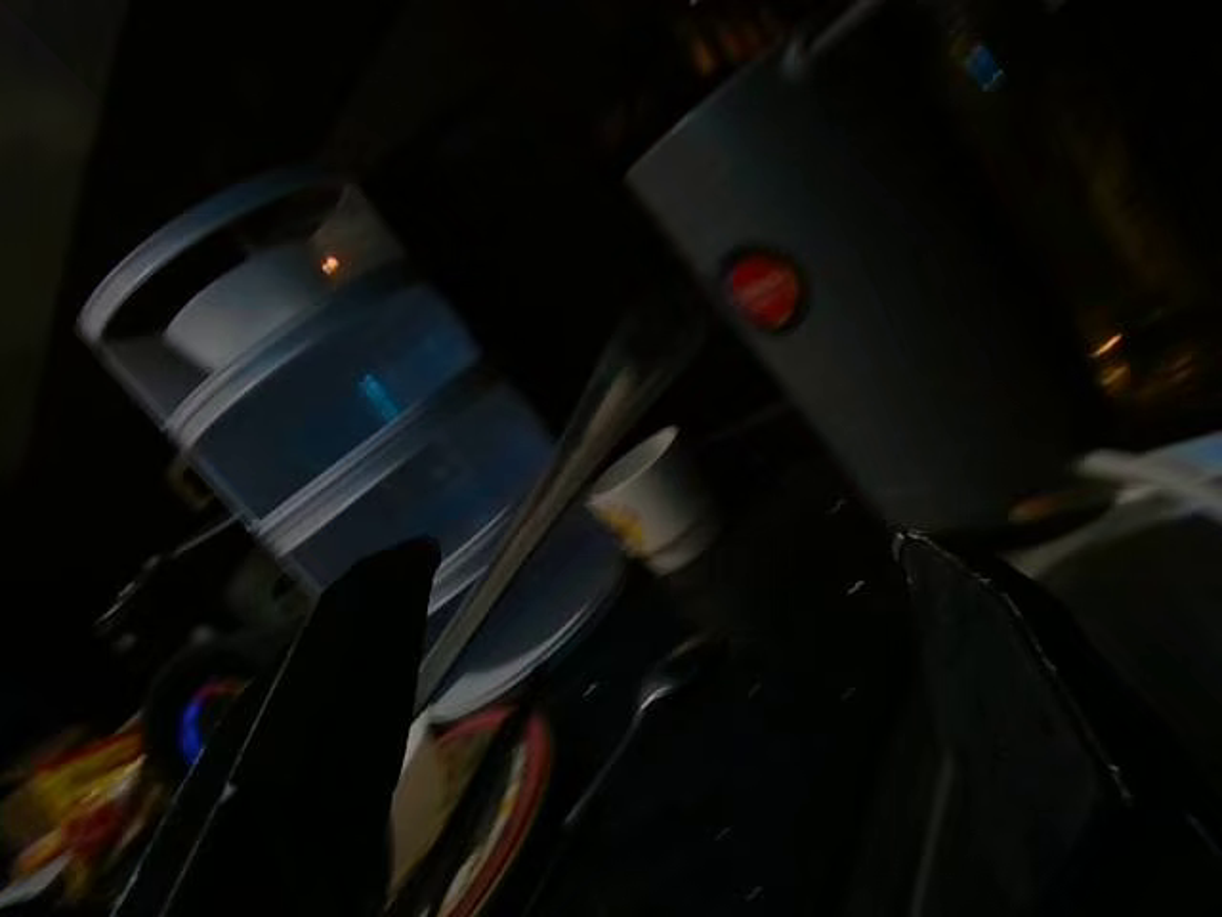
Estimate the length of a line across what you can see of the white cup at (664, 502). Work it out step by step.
Real size ≈ 7.3 cm
Opposite edges: (617, 534), (697, 481)
Apparent size = sqrt((697 - 617)^2 + (534 - 481)^2) = 96 px
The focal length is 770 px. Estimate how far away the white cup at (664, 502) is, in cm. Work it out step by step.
Distance = focal length * real size / apparent size = 770 * 7.3 / 96 = 58.6 cm
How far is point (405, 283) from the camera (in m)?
0.599
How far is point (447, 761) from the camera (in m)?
0.455
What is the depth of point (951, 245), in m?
0.345
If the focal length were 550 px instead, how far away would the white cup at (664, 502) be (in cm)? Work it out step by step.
Distance = focal length * real size / apparent size = 550 * 7.3 / 96 = 41.8 cm
